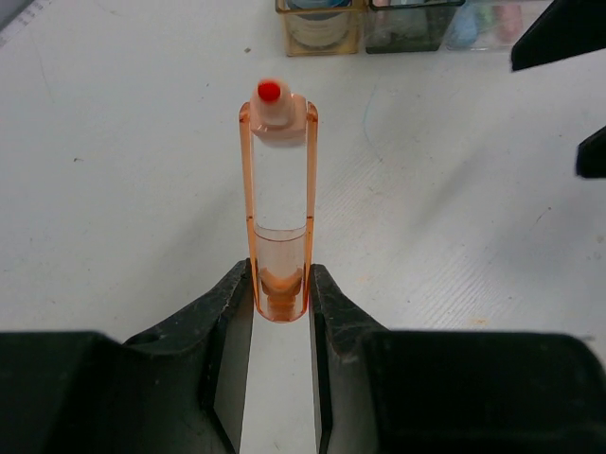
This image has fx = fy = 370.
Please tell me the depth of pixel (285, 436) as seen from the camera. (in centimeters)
Around 30.5cm

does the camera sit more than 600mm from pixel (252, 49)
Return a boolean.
False

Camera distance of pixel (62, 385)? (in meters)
Around 0.034m

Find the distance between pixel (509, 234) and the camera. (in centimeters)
Around 32.7cm

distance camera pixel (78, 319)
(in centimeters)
Around 33.7cm

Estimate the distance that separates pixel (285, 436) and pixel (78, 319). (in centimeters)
Around 21.3cm

